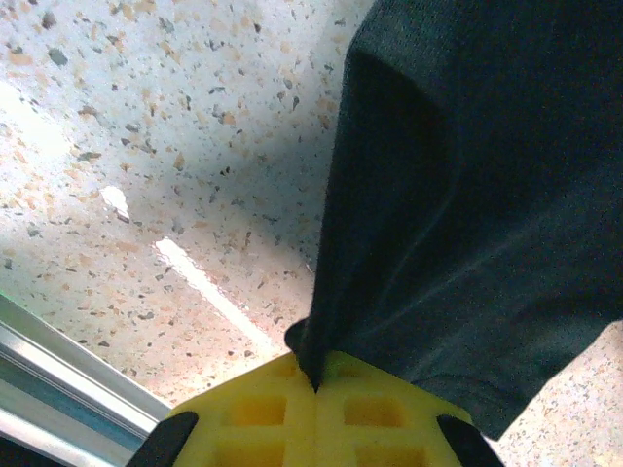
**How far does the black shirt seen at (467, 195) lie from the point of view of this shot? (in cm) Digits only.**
12.6

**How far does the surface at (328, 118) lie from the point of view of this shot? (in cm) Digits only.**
10.9

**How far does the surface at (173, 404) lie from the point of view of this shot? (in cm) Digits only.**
14.2

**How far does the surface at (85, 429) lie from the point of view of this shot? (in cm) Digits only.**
13.9

